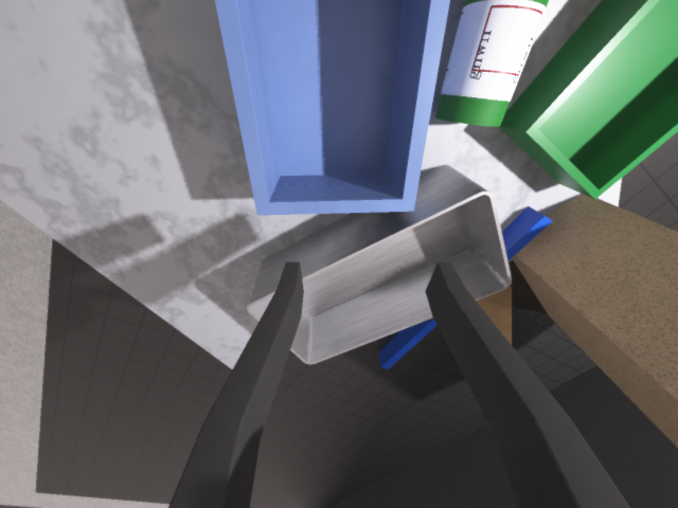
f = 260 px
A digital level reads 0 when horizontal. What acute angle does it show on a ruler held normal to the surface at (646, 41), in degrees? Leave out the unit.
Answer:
90
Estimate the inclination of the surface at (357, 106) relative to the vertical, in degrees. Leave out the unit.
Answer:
90
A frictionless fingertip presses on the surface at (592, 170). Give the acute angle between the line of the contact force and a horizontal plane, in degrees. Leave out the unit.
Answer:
0
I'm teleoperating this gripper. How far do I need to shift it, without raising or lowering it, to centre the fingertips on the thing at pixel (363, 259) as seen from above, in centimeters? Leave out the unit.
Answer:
7.2
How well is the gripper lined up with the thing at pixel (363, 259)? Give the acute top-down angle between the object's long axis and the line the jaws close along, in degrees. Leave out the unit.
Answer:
30
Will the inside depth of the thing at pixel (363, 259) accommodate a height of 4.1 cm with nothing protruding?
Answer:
yes
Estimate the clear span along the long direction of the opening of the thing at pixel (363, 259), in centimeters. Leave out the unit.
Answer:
20.2
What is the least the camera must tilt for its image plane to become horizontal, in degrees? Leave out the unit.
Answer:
34
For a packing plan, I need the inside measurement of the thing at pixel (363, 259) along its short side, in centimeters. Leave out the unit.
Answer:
9.6
